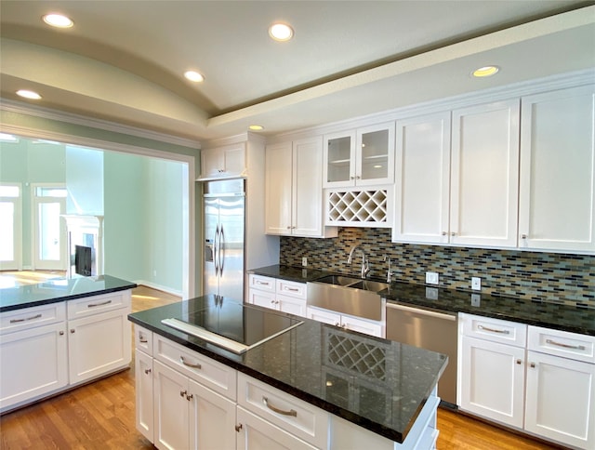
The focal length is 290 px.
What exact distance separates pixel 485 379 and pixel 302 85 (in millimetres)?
2701

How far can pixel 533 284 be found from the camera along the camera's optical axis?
232cm

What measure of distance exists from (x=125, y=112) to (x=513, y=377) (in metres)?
3.77

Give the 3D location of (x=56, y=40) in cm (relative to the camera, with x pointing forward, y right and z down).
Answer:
(209, -171, -131)

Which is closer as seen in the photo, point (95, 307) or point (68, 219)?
point (95, 307)

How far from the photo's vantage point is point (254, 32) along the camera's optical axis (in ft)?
6.54

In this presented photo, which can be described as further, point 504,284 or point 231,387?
point 504,284

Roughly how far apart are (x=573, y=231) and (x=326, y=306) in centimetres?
193

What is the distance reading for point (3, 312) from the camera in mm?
2139

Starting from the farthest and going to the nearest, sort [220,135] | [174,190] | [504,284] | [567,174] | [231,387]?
[174,190] > [220,135] > [504,284] > [567,174] > [231,387]

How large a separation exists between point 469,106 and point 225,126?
7.56 ft

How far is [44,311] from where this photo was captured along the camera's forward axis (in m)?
2.35

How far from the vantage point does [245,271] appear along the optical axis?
11.4 ft

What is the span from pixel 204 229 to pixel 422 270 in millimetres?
2672

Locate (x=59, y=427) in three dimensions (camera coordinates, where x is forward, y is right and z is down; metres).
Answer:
(2.15, -1.74, 1.48)

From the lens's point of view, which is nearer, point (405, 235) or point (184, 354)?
point (184, 354)

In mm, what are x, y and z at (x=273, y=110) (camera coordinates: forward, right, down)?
(2688, -216, -1047)

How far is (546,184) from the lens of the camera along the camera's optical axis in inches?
81.3

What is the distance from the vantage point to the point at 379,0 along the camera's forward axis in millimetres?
1653

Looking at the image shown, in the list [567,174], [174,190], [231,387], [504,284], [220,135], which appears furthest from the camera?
[174,190]

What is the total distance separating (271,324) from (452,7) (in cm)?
209

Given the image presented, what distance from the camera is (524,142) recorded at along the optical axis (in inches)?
83.6

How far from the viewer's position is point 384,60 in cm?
217
